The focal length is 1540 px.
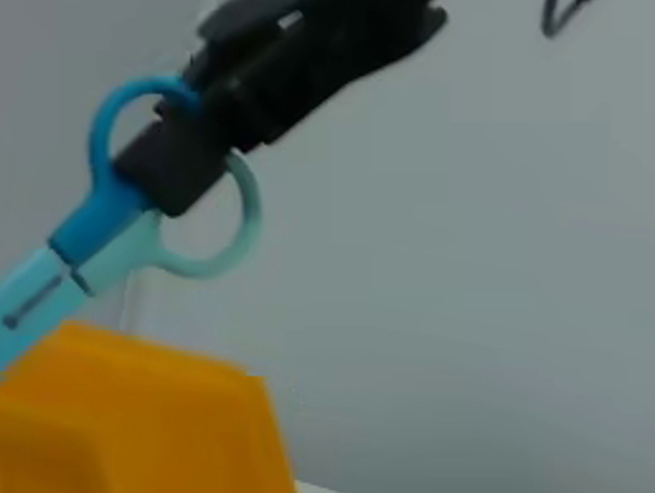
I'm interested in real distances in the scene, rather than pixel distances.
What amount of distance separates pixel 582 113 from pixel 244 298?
227mm

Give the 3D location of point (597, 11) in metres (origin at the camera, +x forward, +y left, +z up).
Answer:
(0.917, -0.154, 0.134)

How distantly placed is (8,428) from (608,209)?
0.56 metres

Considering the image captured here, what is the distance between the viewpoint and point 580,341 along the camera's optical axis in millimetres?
932

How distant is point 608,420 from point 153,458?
438 mm

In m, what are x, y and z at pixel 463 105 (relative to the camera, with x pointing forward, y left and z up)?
(0.927, -0.079, 0.083)

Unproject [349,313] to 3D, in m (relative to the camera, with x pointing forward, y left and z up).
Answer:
(0.943, -0.013, -0.041)

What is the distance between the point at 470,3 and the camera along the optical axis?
0.92 meters

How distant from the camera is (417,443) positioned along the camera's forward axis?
945 millimetres

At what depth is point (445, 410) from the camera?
3.089 ft

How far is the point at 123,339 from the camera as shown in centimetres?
57.2

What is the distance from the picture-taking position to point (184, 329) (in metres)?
0.95

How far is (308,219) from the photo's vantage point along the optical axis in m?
0.94

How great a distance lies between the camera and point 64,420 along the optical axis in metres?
0.43

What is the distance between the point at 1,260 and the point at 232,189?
207 millimetres

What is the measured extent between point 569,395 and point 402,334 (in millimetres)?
105

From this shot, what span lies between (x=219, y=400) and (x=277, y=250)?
394mm

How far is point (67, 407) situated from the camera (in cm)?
57.2
